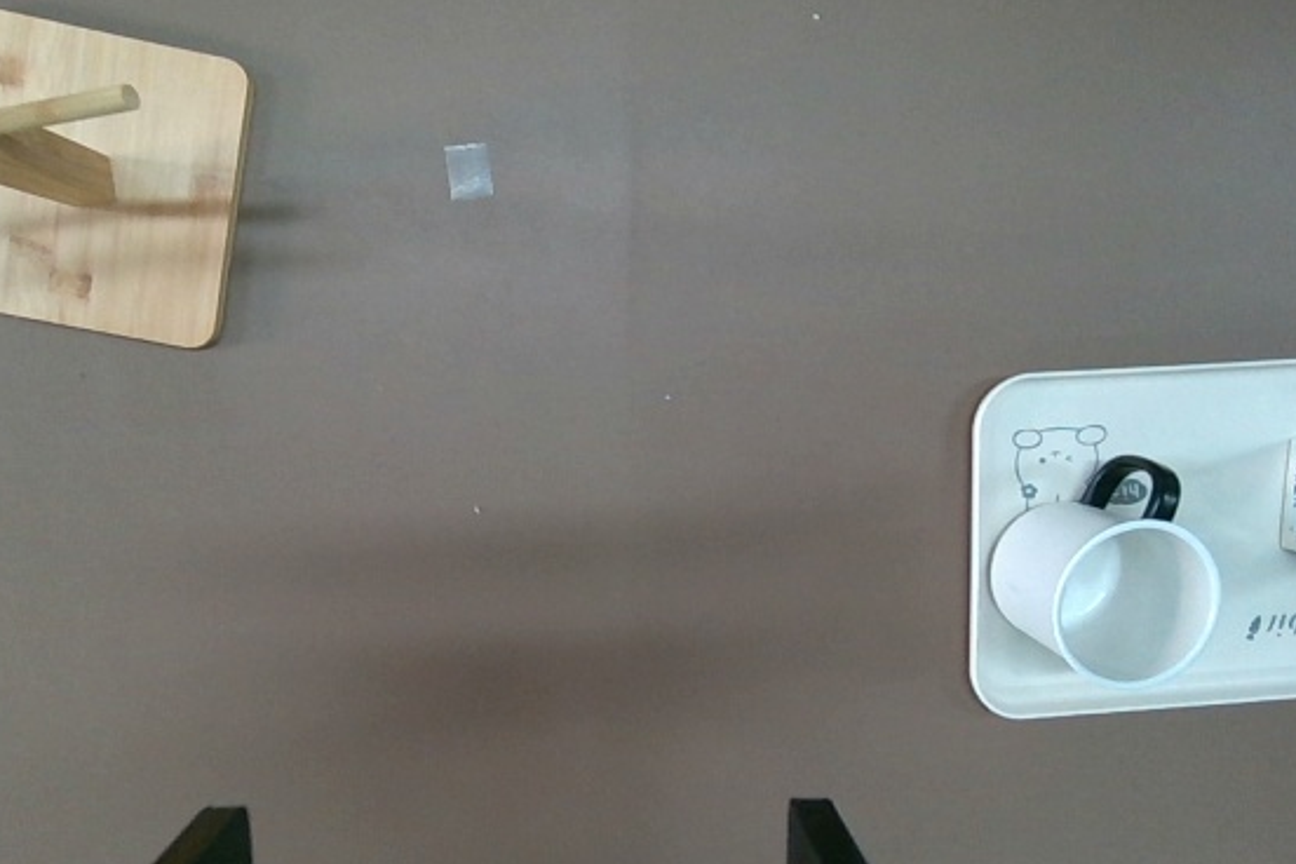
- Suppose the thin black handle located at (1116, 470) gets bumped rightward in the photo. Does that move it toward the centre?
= no
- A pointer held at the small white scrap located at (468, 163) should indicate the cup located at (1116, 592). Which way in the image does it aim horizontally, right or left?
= right
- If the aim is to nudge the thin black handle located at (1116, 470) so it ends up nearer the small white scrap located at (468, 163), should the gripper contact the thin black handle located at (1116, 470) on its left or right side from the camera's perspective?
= right
